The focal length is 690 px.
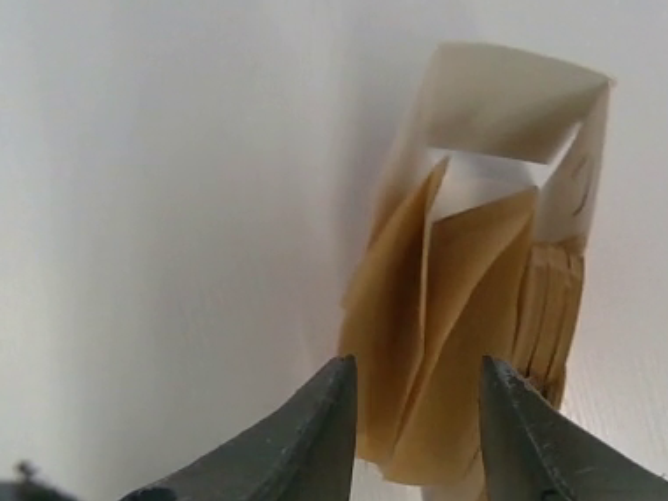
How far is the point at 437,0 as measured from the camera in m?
0.34

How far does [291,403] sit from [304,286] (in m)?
0.20

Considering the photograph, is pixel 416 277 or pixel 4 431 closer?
pixel 416 277

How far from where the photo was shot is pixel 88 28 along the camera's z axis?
351 mm

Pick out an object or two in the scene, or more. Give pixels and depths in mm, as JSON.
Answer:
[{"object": "filters", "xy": [458, 309], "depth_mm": 203}]

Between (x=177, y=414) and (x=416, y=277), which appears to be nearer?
(x=416, y=277)

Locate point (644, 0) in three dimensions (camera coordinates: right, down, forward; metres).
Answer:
(0.151, -0.122, 0.324)

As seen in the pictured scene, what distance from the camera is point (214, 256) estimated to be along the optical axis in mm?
323

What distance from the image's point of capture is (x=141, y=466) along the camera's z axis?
31.0 centimetres

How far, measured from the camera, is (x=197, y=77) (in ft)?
1.12

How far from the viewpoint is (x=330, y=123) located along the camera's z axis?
0.33 metres

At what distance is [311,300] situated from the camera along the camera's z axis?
1.033ft

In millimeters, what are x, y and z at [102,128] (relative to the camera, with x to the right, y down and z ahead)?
(-107, -57, 341)

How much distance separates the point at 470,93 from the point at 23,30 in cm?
23.9

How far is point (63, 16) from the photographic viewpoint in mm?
354

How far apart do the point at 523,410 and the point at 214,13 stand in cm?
29.2

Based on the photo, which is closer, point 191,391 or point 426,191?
point 426,191

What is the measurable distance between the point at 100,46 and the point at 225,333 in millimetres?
152
